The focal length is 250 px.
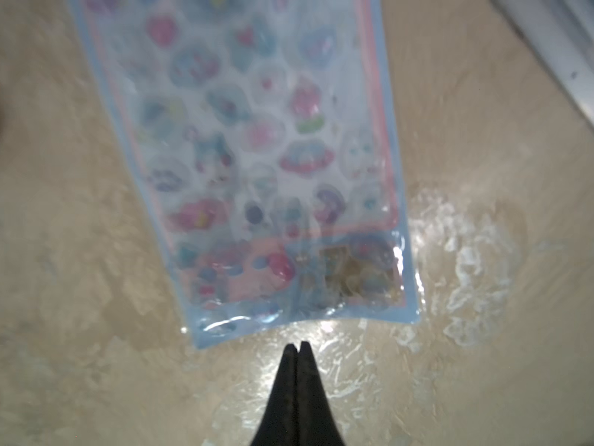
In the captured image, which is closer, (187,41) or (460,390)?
(187,41)

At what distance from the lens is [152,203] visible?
0.102 meters

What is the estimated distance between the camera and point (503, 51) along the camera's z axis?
0.081 meters

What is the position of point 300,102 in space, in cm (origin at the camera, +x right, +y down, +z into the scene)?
(0.1, -3.9, 8.7)

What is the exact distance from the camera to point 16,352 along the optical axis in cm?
12.9

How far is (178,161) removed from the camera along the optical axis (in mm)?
96

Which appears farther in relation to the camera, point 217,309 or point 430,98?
point 217,309

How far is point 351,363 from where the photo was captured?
0.114 meters

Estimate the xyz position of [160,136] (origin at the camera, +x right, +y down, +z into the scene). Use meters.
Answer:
(-0.052, -0.031, 0.094)

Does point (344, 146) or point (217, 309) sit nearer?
point (344, 146)

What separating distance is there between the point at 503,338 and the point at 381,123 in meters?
0.098

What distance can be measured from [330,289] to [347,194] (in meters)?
0.038

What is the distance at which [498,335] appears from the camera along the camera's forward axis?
10.5 centimetres

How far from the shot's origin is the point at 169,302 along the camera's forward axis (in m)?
0.114

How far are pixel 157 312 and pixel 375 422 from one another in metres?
0.115

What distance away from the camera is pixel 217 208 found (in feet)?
0.328

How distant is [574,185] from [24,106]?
0.207 metres

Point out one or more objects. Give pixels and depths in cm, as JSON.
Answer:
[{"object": "pale blue sheet", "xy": [252, 154], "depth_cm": 9.3}]
